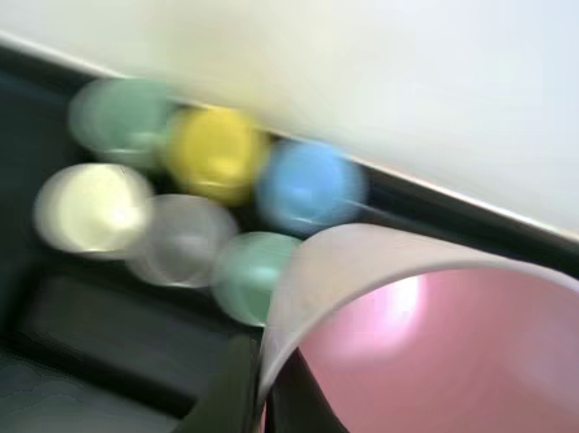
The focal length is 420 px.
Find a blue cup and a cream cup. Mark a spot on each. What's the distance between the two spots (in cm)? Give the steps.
Blue cup: pixel (310, 184), depth ≈ 37.2 cm
Cream cup: pixel (94, 206), depth ≈ 35.4 cm
Gap across the image ≈ 18.7 cm
Depth gap = 37.2 - 35.4 = 1.8 cm
Distance = √(gap across the image² + depth gap²) = √(18.7² + 1.8²) = 18.8 cm
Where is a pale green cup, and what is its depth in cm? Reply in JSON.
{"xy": [122, 119], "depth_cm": 37.9}
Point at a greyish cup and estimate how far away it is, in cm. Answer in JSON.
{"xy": [181, 240], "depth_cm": 35.3}
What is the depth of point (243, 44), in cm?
37.0
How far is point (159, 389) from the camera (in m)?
0.381
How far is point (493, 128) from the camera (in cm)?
35.6
